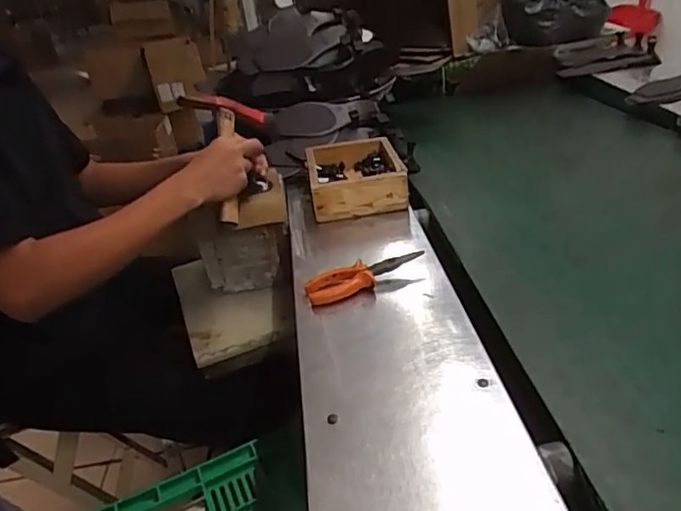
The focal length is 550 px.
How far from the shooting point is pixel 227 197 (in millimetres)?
848

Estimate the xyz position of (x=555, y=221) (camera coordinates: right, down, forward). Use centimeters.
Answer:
(35.7, -5.6, 90.7)

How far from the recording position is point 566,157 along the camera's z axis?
3.997 feet

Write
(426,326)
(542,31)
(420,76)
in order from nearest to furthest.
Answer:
(426,326)
(420,76)
(542,31)

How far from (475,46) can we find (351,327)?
1.360m

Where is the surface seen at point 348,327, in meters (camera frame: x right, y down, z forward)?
(0.010, 0.085, 0.654)

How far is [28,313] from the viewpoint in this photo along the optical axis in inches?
28.49

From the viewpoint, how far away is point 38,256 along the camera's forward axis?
706 mm

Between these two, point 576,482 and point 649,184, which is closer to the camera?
point 576,482

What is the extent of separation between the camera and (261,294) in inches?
37.67

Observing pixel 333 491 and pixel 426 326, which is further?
pixel 426 326

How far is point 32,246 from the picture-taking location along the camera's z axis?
698mm

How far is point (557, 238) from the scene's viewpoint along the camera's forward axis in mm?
881

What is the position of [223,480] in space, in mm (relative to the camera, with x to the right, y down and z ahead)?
(-159, 307, 763)

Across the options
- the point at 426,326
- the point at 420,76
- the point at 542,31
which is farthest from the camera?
the point at 542,31

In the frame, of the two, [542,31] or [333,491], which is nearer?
[333,491]

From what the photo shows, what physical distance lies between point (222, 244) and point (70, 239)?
24.6 cm

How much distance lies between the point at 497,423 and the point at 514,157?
0.885 metres

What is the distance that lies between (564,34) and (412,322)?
1.470 metres

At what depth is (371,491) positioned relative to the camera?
0.452 m

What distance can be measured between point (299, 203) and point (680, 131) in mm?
777

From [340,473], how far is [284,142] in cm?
76.9

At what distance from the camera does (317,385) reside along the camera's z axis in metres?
0.580
